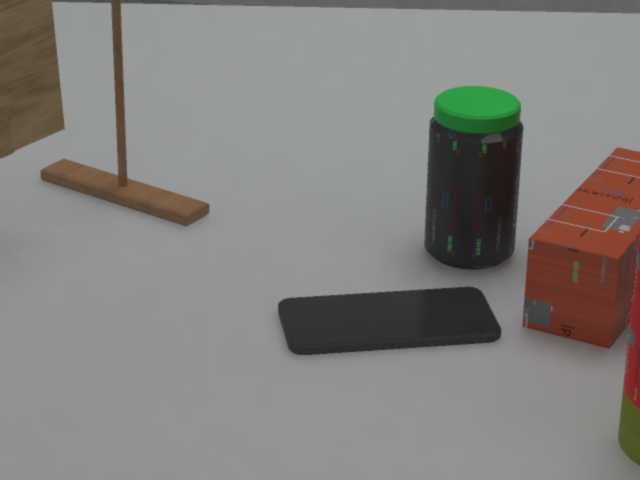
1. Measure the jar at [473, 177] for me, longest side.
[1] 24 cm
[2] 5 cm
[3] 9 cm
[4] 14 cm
4
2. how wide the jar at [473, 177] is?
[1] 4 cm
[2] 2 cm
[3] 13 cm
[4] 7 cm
4
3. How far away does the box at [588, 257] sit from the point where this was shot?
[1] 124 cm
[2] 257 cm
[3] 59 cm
1
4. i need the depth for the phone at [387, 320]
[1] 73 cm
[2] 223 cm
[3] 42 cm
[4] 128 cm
4
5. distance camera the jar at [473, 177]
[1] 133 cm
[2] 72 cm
1
